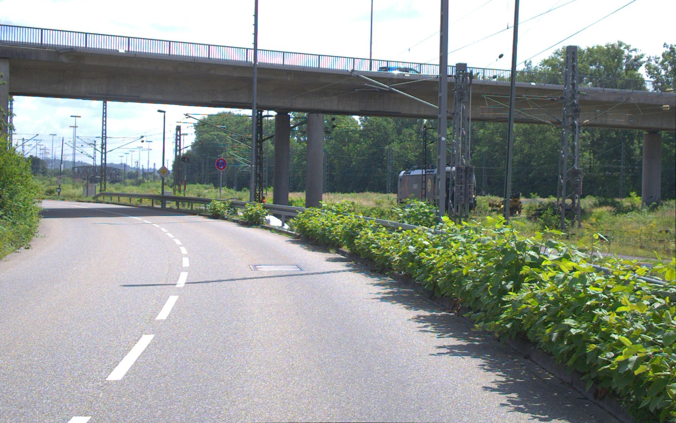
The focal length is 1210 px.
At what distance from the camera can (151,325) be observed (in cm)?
1325

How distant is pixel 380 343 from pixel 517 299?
141 centimetres

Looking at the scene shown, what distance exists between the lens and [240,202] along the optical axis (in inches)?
2150

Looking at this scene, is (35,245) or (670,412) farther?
(35,245)

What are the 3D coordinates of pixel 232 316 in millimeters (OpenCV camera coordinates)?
(-1219, 1276, 14193)

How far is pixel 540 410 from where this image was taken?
8325 mm

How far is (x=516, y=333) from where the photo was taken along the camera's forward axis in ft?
35.8

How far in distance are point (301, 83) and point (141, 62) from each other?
39.0ft

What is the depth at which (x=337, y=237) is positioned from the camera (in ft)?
94.5

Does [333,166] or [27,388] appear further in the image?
[333,166]

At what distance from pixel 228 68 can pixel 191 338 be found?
172ft

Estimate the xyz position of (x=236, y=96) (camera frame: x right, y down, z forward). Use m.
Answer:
(-5.57, -6.16, 67.41)

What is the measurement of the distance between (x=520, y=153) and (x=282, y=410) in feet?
120

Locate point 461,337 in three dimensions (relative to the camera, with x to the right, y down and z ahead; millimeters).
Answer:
(1274, 1311, 12243)

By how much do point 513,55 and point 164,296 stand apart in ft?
88.5

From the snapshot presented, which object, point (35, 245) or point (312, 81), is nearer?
point (35, 245)

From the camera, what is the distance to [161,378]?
9612 mm

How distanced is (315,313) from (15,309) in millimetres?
3776

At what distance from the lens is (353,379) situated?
968cm

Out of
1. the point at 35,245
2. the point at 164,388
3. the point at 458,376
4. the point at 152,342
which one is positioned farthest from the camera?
the point at 35,245

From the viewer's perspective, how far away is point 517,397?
874cm

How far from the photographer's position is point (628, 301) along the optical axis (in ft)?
27.9

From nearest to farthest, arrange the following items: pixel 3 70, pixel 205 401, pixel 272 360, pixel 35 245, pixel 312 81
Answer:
pixel 205 401
pixel 272 360
pixel 35 245
pixel 3 70
pixel 312 81
